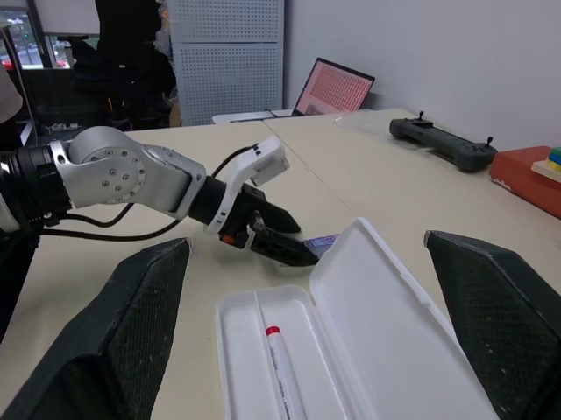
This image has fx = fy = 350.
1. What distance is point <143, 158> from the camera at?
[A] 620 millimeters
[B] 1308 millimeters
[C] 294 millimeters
C
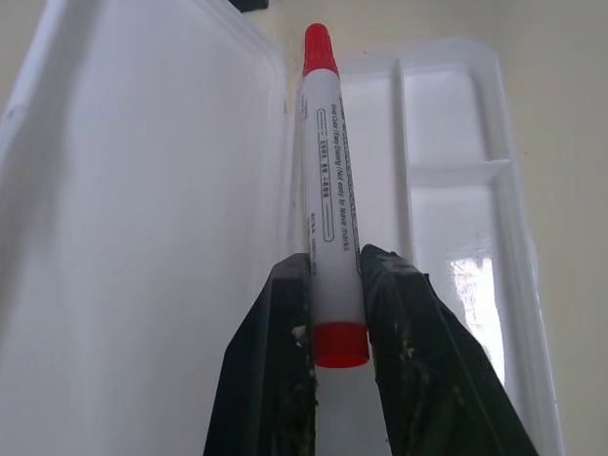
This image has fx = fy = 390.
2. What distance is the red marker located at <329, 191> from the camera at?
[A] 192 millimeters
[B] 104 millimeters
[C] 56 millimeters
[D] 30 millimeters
B
